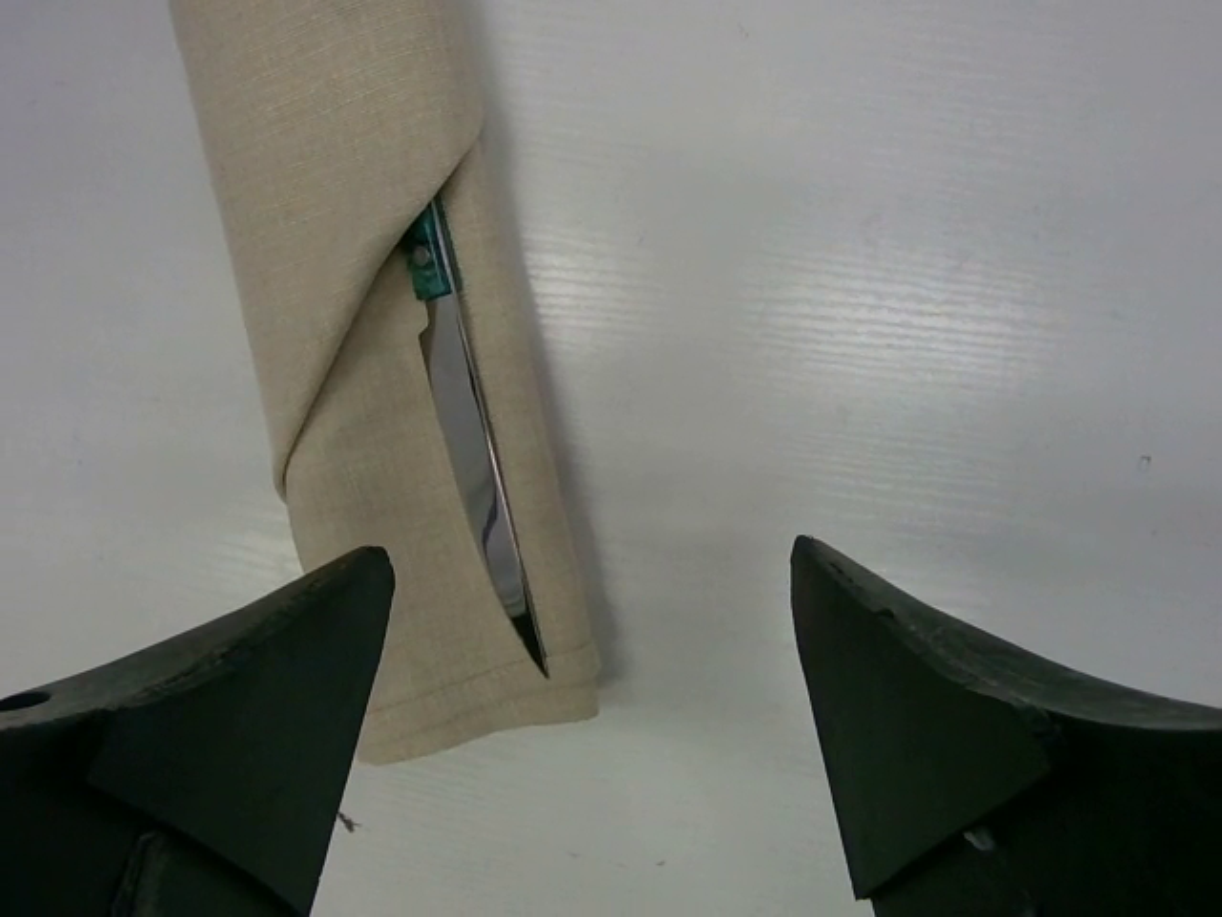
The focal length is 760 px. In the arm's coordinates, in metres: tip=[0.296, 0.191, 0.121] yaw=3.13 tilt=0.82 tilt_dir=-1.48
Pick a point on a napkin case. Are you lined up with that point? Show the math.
Napkin case: pixel (344, 230)
Going straight down, the gripper lands at: (633, 506)
Offset right in the image ≈ -0.079 m
Offset up in the image ≈ 0.083 m
Image right, in the arm's axes = (cos(yaw), sin(yaw)) = (cos(3.13), sin(3.13)) = (-1.000, 0.012)
Image up, in the arm's axes = (-sin(yaw), cos(yaw)) = (-0.012, -1.000)
Move = offset right * image right + offset up * image up = -0.079 * (-1.000, 0.012) + 0.083 * (-0.012, -1.000) = (0.078, -0.084) m
New position = tip + move = (0.296, 0.191) + (0.078, -0.084) = (0.374, 0.107) m
Distance to move = sqrt(0.078^2 + (-0.084)^2) = 0.115 m
Lined up (within 0.02 m)? 0.115 >= 0.02, so no
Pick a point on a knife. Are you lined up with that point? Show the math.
Knife: pixel (474, 478)
Going straight down, the gripper lands at: (633, 506)
Offset right in the image ≈ -0.047 m
Offset up in the image ≈ 0.010 m
Image right, in the arm's axes = (cos(yaw), sin(yaw)) = (cos(3.13), sin(3.13)) = (-1.000, 0.012)
Image up, in the arm's axes = (-sin(yaw), cos(yaw)) = (-0.012, -1.000)
Move = offset right * image right + offset up * image up = -0.047 * (-1.000, 0.012) + 0.010 * (-0.012, -1.000) = (0.047, -0.011) m
New position = tip + move = (0.296, 0.191) + (0.047, -0.011) = (0.343, 0.180) m
Distance to move = sqrt(0.047^2 + (-0.011)^2) = 0.048 m
Lined up (within 0.02 m)? 0.048 >= 0.02, so no
